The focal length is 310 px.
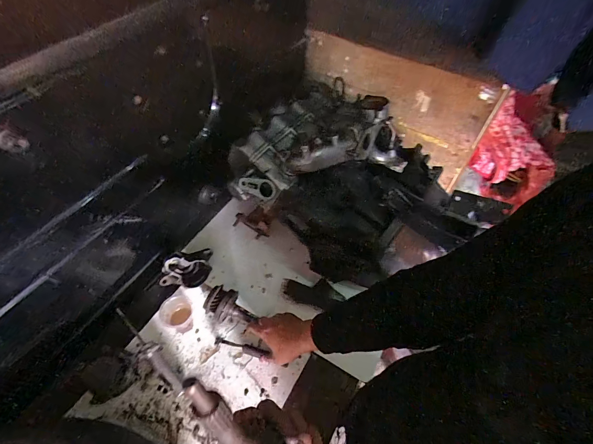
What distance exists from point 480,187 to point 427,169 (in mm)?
1090

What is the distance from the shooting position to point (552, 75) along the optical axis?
71.5 centimetres

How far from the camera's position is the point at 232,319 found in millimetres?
743

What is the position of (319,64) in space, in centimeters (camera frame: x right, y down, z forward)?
(6.5, -44.8, 88.6)

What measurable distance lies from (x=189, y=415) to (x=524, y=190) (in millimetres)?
1777

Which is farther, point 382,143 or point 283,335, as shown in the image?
point 382,143

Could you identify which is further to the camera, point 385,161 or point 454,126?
point 454,126

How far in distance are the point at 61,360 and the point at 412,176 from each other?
820 millimetres

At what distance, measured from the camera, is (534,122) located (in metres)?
1.65

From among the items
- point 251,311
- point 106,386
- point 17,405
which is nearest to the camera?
point 17,405

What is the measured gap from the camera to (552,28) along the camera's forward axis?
591 millimetres

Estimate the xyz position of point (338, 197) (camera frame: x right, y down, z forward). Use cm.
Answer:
(8.7, -5.1, 64.2)

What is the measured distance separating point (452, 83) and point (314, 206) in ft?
1.49

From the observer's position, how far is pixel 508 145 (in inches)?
59.20

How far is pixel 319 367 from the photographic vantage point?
680 millimetres

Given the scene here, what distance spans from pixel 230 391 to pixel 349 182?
50.1 cm

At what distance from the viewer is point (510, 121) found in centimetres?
161.8

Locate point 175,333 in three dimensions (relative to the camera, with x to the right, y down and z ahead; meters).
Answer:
(-0.280, 0.257, 0.722)

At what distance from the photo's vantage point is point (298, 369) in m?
0.68

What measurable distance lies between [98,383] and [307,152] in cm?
61.6

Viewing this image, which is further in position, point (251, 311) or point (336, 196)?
point (251, 311)

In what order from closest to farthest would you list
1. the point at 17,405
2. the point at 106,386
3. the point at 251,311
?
the point at 17,405 → the point at 106,386 → the point at 251,311

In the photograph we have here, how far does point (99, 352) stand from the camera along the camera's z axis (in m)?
0.65
